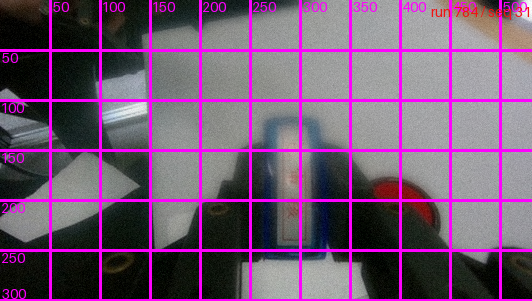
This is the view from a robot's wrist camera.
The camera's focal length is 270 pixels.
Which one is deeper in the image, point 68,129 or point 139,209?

point 68,129

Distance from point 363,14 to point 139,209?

around 445mm

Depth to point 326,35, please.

around 422mm

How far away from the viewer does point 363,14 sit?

around 452mm

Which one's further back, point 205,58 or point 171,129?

point 205,58

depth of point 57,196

around 284mm

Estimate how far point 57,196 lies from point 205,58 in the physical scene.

around 256mm

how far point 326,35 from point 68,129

around 418mm

